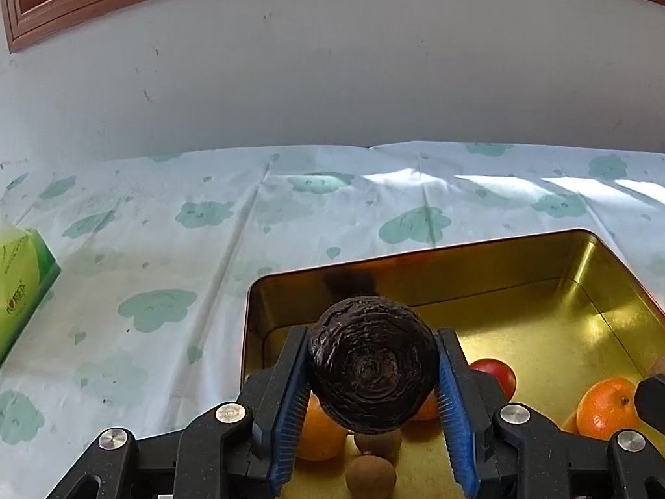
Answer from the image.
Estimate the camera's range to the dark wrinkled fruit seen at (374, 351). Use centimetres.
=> Looks like 10.2 centimetres.
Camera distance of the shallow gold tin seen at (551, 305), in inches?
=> 10.5 inches or so.
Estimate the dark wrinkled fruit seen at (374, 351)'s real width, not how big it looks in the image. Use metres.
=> Something like 0.035 metres.
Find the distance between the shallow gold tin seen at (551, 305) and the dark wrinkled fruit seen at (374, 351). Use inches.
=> About 8.2 inches apart.
